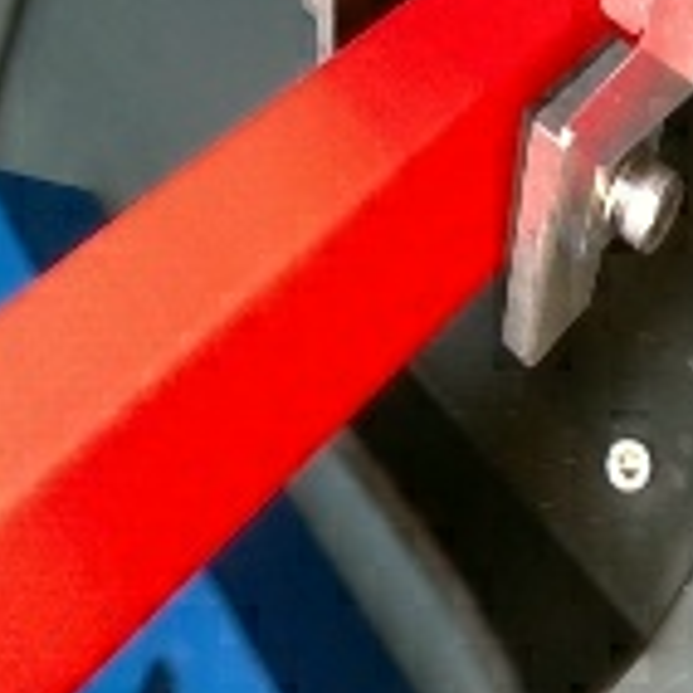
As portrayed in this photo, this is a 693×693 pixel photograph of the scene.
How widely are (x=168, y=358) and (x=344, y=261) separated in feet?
0.092

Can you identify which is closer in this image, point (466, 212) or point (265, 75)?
point (466, 212)

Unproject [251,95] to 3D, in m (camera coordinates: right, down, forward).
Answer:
(-0.033, -0.066, 0.274)

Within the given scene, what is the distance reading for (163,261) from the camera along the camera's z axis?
0.109 m

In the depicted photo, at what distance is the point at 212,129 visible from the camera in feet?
0.935

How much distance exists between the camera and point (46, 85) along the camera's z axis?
1.138 feet

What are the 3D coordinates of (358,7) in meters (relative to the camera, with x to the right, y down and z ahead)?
(0.003, -0.049, 0.148)

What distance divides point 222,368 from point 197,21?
212 millimetres

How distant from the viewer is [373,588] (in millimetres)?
238

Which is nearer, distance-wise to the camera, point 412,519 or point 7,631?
point 7,631

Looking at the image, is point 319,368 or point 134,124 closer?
point 319,368

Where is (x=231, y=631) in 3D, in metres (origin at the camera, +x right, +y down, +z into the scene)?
(-0.030, 0.057, 0.206)

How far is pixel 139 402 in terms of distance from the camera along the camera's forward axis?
0.099m

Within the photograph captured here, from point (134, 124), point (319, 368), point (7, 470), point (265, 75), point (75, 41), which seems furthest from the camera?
point (75, 41)

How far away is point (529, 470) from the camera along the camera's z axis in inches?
7.91

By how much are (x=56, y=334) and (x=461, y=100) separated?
2.61 inches

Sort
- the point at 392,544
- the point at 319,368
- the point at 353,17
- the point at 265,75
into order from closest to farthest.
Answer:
the point at 319,368
the point at 353,17
the point at 392,544
the point at 265,75

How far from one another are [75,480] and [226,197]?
0.038 metres

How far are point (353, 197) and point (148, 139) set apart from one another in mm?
212

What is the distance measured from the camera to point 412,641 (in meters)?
0.229

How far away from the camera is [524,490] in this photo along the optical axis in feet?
0.661

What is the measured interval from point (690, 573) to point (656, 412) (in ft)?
0.098

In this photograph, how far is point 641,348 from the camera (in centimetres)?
18.4
